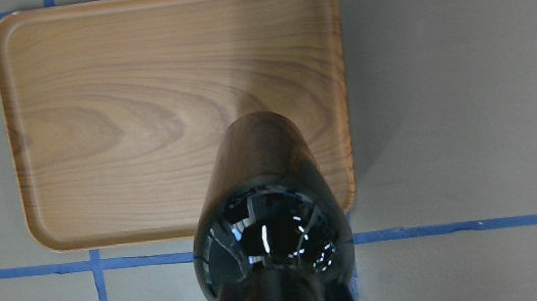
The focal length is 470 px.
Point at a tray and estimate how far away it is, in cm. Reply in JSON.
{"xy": [124, 90], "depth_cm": 43.1}
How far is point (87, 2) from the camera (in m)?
0.419
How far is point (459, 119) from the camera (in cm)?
42.8
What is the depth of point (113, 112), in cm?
43.4
